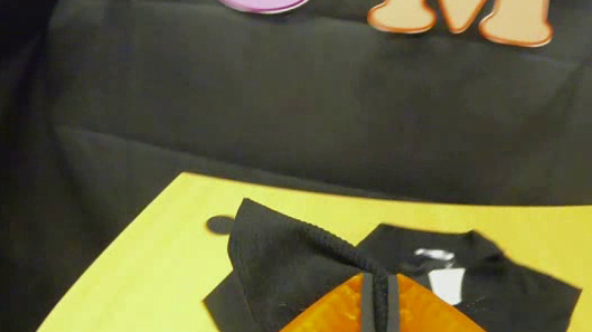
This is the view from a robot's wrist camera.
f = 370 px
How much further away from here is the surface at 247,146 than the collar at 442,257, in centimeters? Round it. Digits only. 27
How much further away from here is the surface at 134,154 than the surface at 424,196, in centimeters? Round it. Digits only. 11
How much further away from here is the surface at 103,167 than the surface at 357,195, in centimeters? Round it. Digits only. 11
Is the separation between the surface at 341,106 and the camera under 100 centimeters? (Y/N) Y
